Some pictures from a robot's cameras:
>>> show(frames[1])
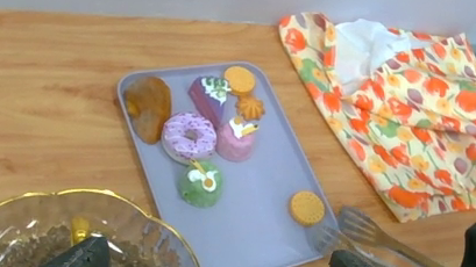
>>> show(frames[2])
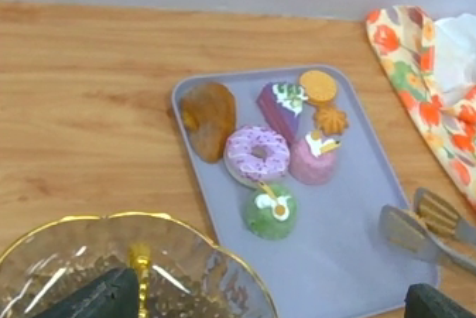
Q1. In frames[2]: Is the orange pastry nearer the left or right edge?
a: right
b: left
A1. a: right

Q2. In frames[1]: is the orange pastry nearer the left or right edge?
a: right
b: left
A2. b: left

